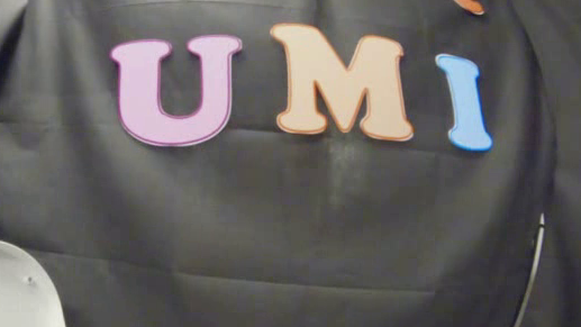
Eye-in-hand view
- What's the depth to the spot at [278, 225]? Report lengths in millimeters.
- Approximately 776 millimeters.
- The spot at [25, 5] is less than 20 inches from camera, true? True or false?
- False.
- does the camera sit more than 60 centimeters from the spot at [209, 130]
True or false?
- True.
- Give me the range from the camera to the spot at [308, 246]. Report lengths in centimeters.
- Approximately 77.8 centimeters.
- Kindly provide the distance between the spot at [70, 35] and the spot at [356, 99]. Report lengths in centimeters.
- Approximately 72.0 centimeters.
